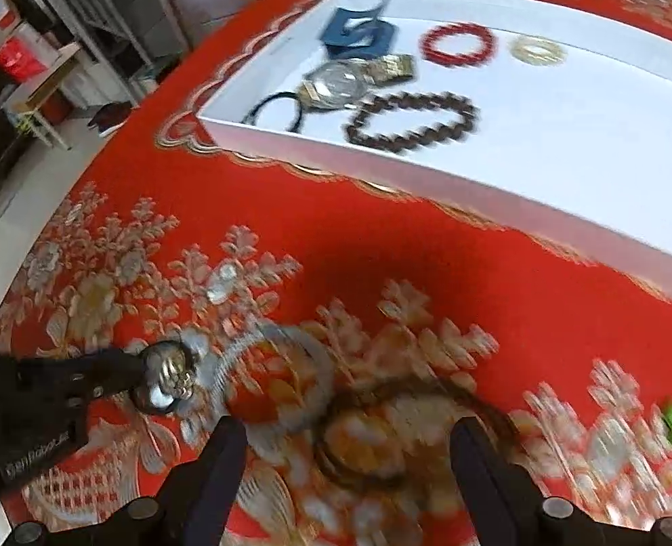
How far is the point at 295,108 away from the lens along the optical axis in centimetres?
28.7

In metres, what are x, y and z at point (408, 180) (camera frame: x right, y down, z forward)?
(0.037, -0.048, 0.210)

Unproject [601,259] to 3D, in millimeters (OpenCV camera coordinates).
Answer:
(125, -10, 169)

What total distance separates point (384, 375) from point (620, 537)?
0.12 m

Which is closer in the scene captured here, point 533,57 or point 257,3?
point 533,57

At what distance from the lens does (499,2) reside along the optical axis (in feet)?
0.88

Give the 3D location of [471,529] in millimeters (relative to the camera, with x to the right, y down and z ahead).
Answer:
(53, 97, 132)

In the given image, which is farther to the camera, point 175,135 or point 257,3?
point 257,3

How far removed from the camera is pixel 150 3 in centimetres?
185.3

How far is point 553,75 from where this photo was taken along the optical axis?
24.4 cm

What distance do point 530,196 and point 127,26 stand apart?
2.38m

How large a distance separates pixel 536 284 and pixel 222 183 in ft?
0.67

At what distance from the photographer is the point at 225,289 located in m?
0.22

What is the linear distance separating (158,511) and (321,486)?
0.10 meters

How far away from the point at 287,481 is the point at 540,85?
283 millimetres

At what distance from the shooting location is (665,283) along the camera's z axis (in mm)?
149

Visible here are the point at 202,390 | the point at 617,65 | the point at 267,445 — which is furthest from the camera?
the point at 617,65

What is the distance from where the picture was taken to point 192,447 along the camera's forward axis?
181 mm

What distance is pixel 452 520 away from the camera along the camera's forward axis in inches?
5.35

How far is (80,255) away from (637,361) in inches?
14.36

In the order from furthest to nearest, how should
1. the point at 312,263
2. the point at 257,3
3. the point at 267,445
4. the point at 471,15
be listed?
the point at 257,3
the point at 471,15
the point at 312,263
the point at 267,445

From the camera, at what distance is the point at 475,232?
0.20 meters

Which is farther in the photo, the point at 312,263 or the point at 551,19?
the point at 551,19
